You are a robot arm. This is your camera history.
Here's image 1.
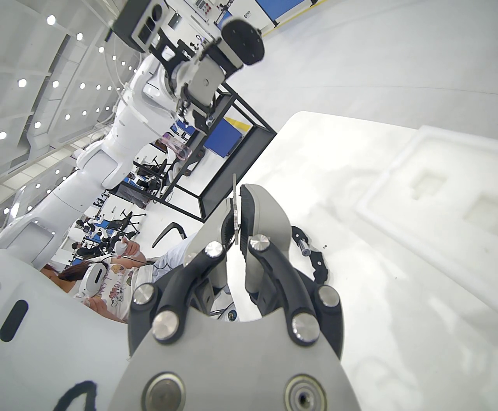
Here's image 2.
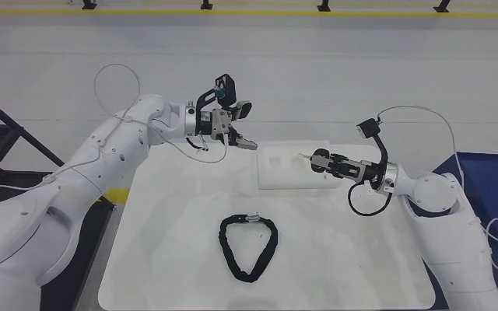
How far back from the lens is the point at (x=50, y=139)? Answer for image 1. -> Roughly 14.1 feet.
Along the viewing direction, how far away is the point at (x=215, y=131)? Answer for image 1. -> It's 7.7 feet away.
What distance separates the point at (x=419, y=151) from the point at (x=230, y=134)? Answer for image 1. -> ~7.4 feet
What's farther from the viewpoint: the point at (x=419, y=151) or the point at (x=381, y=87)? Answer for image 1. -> I'd go with the point at (x=381, y=87).
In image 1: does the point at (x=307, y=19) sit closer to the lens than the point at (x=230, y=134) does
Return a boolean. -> false
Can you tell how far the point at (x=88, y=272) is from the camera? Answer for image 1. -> Close to 2.5 feet.
